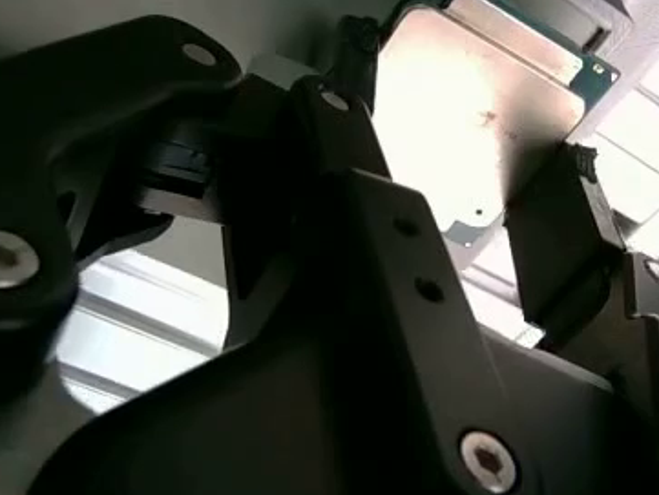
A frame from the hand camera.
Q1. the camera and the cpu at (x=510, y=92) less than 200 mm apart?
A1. Yep

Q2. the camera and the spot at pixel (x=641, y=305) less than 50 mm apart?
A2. Nope

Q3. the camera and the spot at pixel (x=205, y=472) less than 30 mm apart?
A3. Nope

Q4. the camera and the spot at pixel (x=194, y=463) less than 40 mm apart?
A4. Nope

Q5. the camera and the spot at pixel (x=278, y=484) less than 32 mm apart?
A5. Nope

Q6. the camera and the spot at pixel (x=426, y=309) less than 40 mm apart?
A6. Nope

